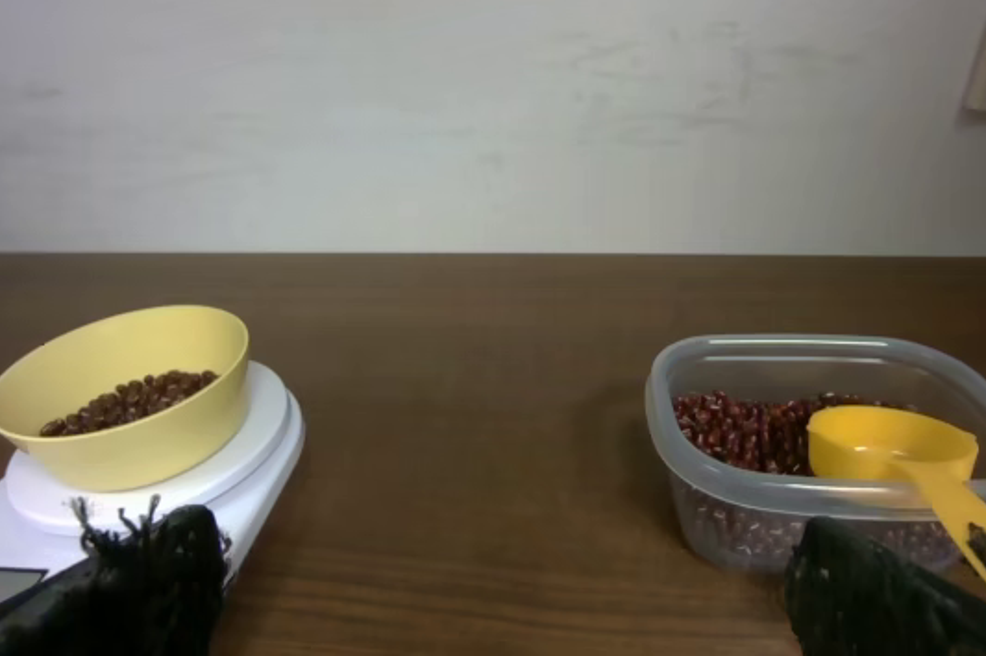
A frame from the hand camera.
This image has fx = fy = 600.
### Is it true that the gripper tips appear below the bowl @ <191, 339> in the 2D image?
Yes

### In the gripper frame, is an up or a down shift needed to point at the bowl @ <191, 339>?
Down

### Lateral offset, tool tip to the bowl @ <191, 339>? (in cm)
Left 19.3 centimeters

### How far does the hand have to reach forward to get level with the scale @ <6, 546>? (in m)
0.142 meters

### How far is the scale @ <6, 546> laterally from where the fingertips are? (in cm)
Left 24.4 centimeters

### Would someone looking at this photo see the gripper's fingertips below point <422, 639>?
No

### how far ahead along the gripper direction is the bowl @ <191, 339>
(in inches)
9.7 inches

